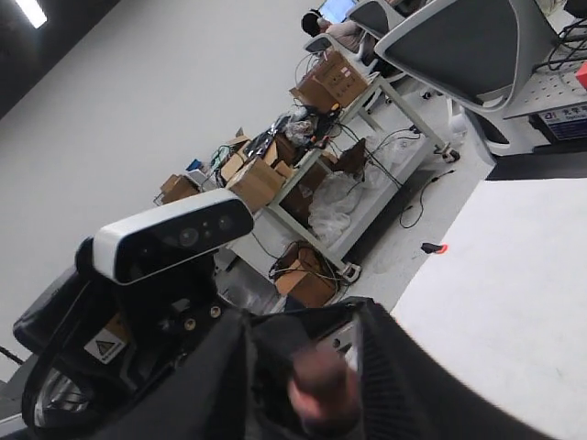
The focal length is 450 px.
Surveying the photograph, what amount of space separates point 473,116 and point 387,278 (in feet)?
3.59

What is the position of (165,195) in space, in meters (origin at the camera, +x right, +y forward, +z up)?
(-1.138, 3.906, 0.042)

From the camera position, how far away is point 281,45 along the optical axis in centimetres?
433.6

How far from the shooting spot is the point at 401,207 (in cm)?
286.8

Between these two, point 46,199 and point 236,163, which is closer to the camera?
point 236,163

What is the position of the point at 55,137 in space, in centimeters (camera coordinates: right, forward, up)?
(-208.4, 392.0, 54.8)

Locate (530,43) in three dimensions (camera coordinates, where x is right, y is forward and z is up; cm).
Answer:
(54.0, 105.0, 36.3)

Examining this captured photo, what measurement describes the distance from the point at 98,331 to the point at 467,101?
142.4 cm

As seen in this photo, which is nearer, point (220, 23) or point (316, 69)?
point (316, 69)

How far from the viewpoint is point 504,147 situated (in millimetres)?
1515

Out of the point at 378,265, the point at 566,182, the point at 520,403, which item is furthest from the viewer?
the point at 378,265

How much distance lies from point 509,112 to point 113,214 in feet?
12.39

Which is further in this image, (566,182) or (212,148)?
(212,148)

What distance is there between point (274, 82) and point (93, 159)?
5.870 feet

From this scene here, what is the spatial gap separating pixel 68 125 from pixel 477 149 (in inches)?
138.67

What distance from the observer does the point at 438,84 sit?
1484 mm

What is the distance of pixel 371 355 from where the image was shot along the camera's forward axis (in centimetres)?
10.2

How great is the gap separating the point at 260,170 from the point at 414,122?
1.07 metres

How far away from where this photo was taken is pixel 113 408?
0.25 metres

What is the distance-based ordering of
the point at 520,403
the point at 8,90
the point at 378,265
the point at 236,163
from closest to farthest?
the point at 520,403, the point at 378,265, the point at 236,163, the point at 8,90

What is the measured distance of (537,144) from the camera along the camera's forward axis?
893 mm

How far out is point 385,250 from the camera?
2627mm

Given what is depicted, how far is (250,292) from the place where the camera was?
338.2 centimetres
